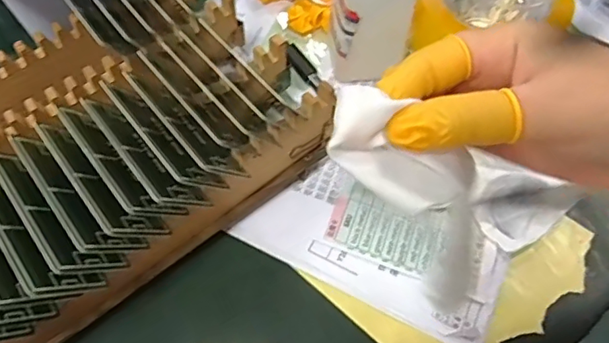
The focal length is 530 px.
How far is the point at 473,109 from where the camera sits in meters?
0.21

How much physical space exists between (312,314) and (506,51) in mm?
202

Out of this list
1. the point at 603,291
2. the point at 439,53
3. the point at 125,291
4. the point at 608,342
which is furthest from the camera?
the point at 608,342

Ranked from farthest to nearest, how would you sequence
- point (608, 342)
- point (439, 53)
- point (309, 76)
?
point (608, 342) → point (309, 76) → point (439, 53)

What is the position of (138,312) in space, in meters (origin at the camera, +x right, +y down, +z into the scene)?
(-0.106, 0.089, 0.335)

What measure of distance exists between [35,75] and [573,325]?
0.38m

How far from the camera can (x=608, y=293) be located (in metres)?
0.36

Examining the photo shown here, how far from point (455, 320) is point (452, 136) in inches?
6.85

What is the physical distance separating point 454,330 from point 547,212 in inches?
4.23

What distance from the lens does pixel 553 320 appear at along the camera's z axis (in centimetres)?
35.0

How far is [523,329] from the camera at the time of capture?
34.5 cm

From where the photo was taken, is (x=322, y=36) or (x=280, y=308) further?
(x=322, y=36)

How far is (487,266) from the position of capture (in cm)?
35.9

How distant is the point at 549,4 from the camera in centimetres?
39.6

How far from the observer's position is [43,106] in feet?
1.05

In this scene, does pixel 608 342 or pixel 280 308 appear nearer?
pixel 280 308

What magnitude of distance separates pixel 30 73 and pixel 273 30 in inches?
8.07

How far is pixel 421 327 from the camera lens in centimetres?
34.1

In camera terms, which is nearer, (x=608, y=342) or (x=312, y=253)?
(x=312, y=253)

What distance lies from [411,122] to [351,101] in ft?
0.08

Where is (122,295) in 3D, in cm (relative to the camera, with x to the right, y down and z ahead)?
(-11.3, 7.6, 32.3)

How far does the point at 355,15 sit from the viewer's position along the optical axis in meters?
0.36

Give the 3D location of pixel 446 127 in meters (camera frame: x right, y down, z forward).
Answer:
(0.054, -0.017, 0.208)
